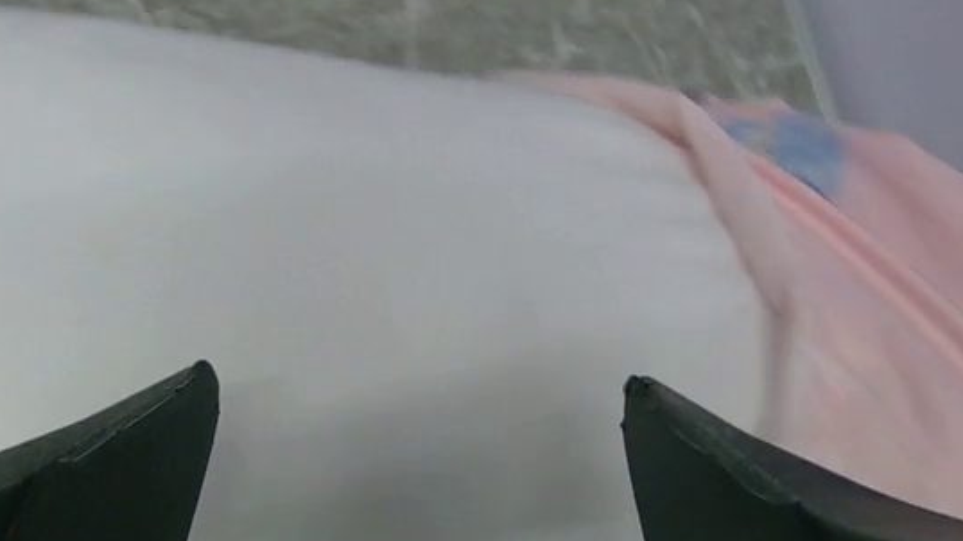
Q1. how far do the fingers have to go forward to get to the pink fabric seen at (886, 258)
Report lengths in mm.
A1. Approx. 94 mm.

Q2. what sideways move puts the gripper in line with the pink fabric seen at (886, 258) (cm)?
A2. Looks like 16.4 cm to the right.

